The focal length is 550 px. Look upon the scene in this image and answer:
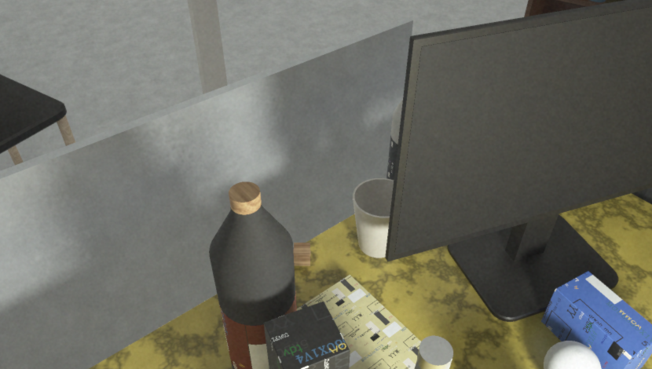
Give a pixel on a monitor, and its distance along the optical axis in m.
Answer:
[525, 144], 0.666 m

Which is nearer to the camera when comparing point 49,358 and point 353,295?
point 353,295

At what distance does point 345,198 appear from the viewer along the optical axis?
4.763ft

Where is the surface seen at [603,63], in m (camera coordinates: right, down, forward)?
(0.317, -0.138, 0.623)

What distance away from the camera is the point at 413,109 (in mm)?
568

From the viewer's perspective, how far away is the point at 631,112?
69.9cm

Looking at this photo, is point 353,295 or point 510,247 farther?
point 510,247

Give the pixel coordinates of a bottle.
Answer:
(251, 275)

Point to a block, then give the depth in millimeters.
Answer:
[302,253], 842 millimeters

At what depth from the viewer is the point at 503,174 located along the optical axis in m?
0.689

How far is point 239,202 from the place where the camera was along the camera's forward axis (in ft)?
1.680

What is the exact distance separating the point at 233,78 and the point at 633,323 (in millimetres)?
2097

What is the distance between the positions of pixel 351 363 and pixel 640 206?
0.611 m

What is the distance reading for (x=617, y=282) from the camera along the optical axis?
824mm

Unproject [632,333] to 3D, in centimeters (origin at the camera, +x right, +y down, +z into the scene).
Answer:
(38.1, 18.5, 68.0)

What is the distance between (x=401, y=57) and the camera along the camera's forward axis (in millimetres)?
1294

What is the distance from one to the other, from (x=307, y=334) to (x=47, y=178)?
572 millimetres

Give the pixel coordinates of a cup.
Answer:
(369, 224)

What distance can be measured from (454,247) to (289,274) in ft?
1.264

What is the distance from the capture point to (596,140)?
27.97 inches

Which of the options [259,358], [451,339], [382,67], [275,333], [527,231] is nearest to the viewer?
[275,333]
